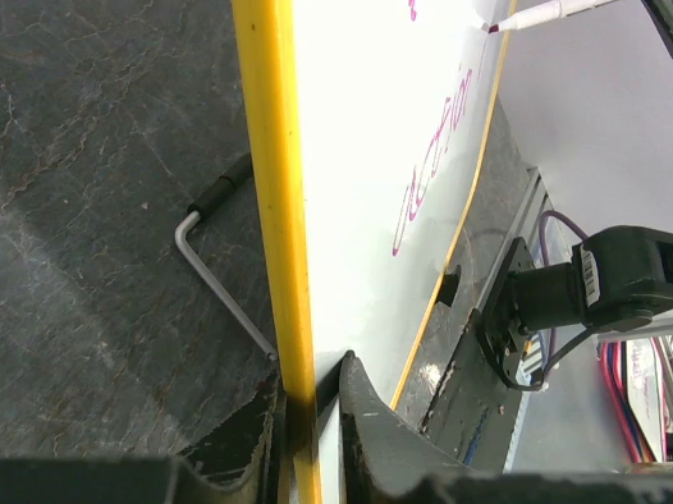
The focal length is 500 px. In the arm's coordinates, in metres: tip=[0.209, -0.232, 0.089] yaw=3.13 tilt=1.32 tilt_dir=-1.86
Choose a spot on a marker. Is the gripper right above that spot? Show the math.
Marker: at (536, 15)
Spot straight below the gripper: (163, 401)
Gap right in the image ≈ 0.106 m
Gap up in the image ≈ 0.187 m
Image right, in the arm's axes = (cos(yaw), sin(yaw)) = (cos(3.13), sin(3.13)) = (-1.000, 0.012)
Image up, in the arm's axes = (-sin(yaw), cos(yaw)) = (-0.012, -1.000)
Move = gap right × image right + gap up × image up = 0.106 × (-1.000, 0.012) + 0.187 × (-0.012, -1.000) = (-0.108, -0.186) m
Target = tip + move = (0.209, -0.232) + (-0.108, -0.186) = (0.101, -0.418) m
Distance to move = √((-0.108)² + (-0.186)²) = 0.215 m
Lined up (within 0.02 m)? 0.215 ≥ 0.02, so no
